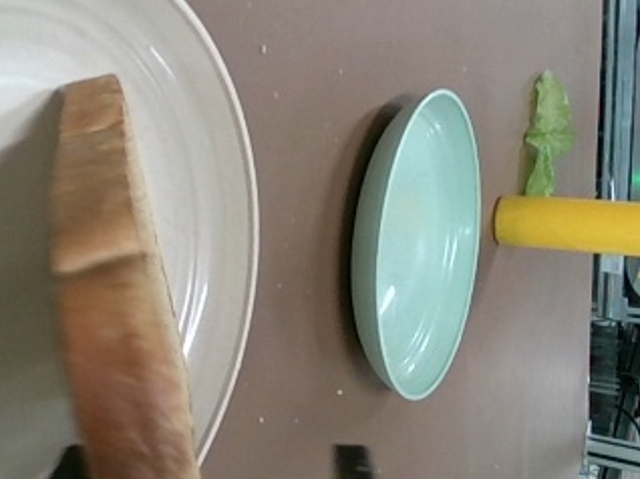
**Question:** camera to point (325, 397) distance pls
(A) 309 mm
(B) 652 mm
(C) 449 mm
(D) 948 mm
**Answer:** (C) 449 mm

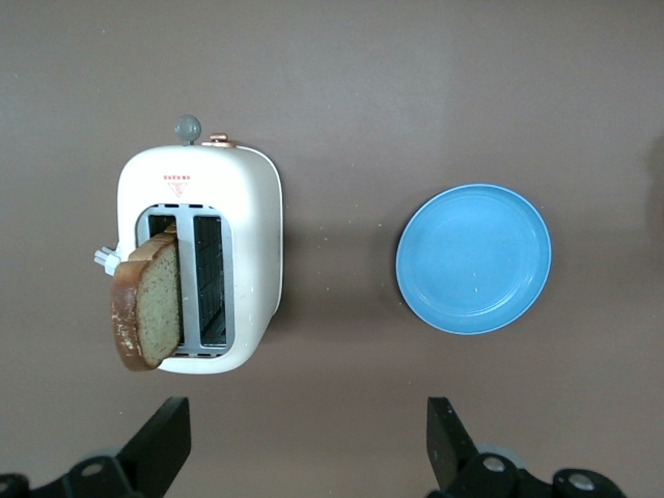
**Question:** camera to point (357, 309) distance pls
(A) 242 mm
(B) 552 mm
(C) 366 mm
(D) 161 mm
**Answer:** (B) 552 mm

